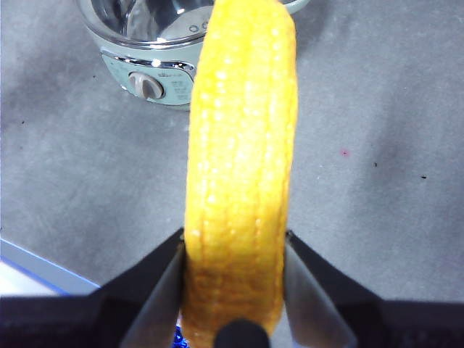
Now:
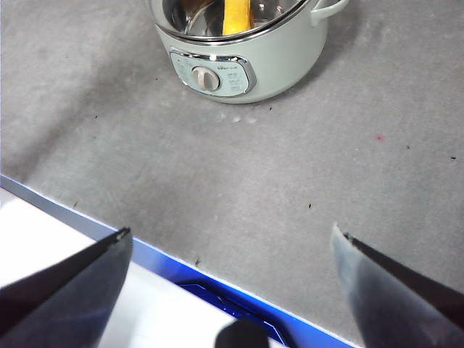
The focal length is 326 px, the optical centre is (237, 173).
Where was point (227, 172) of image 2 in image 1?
[177, 192]
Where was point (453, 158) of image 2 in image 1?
[423, 177]
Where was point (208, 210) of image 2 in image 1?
[155, 238]
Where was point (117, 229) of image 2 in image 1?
[49, 261]
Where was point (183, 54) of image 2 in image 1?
[117, 57]
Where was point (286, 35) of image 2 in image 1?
hidden
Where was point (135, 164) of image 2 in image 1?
[69, 181]
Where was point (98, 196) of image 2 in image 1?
[25, 221]
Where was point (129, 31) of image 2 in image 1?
[62, 16]
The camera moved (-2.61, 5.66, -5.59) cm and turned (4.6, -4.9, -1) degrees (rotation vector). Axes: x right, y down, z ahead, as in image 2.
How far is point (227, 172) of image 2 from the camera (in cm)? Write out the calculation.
In image 1: (177, 192)
Lens distortion: small
With the camera's turn undone = (177, 192) rotated by (-4.6, 4.9, 1) degrees = (205, 217)
Disparity in y = 217 − 172 = 45 px
Pixels from centre = 217 − 173 = 44 px
Depth = (focal length × move down − pixels from centre × move ahead) ÷ disparity = (326 × 5.66 − 44 × (-5.59)) ÷ 45 = (1845.16 − (-245.96)) ÷ 45 = 2091.12 ÷ 45 = 46.5 cm
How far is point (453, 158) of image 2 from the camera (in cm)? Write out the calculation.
In image 1: (423, 177)
Lens distortion: small
With the camera's turn undone = (423, 177) rotated by (-4.6, 4.9, 1) degrees = (463, 208)
Disparity in y = 208 − 158 = 50 px
Pixels from centre = 208 − 173 = 35 px
Depth = (focal length × move down − pixels from centre × move ahead) ÷ disparity = (326 × 5.66 − 35 × (-5.59)) ÷ 50 = (1845.16 − (-195.65)) ÷ 50 = 2040.81 ÷ 50 = 40.8 cm
